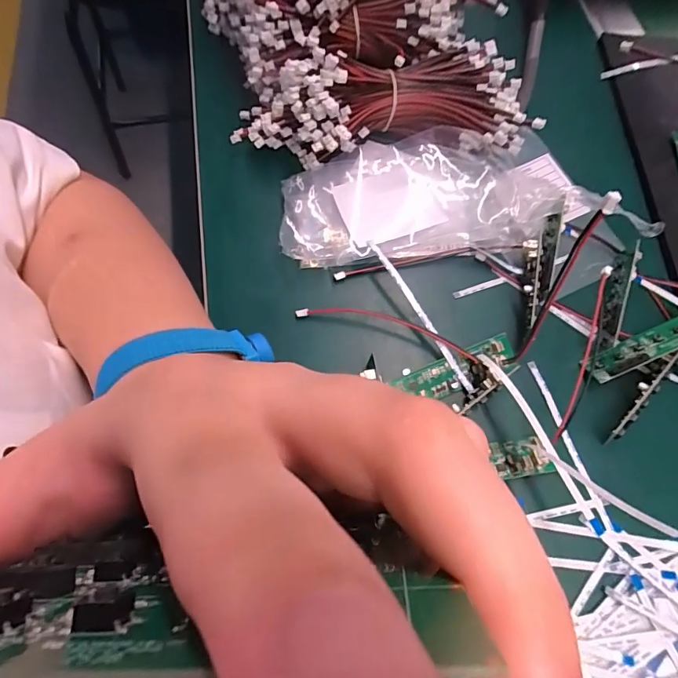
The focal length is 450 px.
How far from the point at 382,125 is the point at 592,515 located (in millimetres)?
284

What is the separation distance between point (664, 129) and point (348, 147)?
0.246m

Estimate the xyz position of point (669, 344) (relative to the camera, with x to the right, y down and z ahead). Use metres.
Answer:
(0.195, 0.003, 0.268)

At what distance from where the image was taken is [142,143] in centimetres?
110.6

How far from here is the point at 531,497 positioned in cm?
25.6

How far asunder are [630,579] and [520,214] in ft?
0.730

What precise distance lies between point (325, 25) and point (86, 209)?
0.208 metres

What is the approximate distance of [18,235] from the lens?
0.210 meters

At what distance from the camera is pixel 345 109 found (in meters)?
0.301

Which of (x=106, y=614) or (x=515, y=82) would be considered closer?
(x=106, y=614)

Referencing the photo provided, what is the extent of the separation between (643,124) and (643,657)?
36.0 centimetres

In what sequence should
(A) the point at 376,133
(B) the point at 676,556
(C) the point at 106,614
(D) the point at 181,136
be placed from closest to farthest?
(C) the point at 106,614 → (B) the point at 676,556 → (A) the point at 376,133 → (D) the point at 181,136

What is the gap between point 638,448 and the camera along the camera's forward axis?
0.890 feet

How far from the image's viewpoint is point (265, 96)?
331 mm

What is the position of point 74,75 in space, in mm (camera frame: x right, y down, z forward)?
(-586, -583, 1004)

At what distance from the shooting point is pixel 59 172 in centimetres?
24.2

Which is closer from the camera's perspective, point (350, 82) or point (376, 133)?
point (350, 82)

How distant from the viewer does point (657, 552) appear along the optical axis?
0.248 meters

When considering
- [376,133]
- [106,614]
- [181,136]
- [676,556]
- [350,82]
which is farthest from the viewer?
[181,136]

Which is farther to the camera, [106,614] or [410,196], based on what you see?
[410,196]

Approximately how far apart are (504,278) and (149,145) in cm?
108.6

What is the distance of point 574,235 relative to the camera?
30.3 centimetres

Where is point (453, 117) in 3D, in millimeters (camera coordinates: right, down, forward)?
(79, -153, 312)
